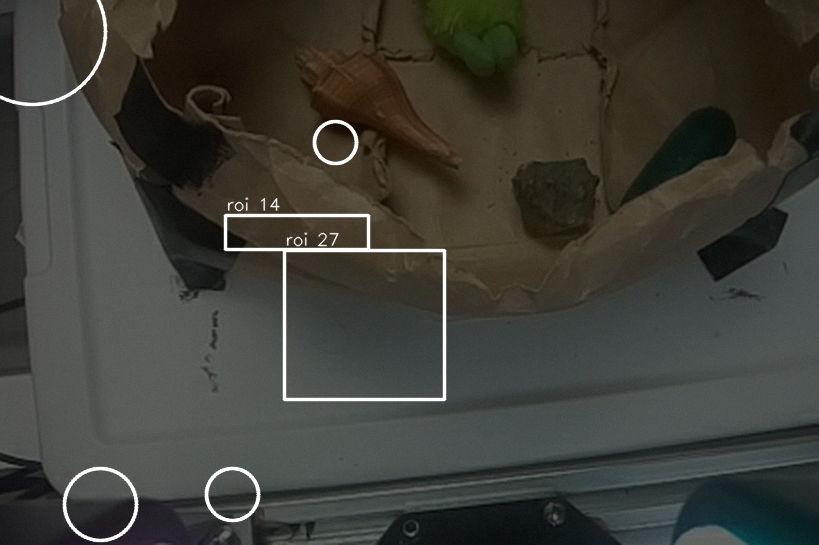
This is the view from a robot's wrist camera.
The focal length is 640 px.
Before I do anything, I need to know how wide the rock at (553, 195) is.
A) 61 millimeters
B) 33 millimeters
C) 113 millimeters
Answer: B
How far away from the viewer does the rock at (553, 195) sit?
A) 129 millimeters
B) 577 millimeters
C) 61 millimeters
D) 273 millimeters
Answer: D
